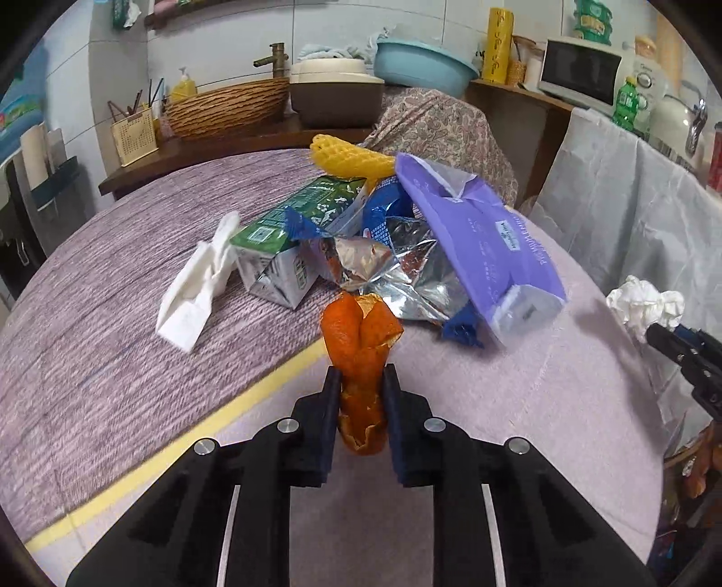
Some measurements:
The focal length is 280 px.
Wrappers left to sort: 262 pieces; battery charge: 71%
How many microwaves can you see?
I can see one microwave.

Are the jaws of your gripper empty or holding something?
Holding something orange

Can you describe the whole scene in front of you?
I'm at a round table with a pile of used packaging on it, including a carton, silver foil and a purple wrapper, with a white tissue beside the pile. My gripper is holding what looks like a piece of orange peel. Behind the table are a wicker basket, a blue basin and a microwave against a tiled wall.

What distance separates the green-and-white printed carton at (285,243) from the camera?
15.4 cm

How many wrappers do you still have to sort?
I still have 262 pieces left to sort.

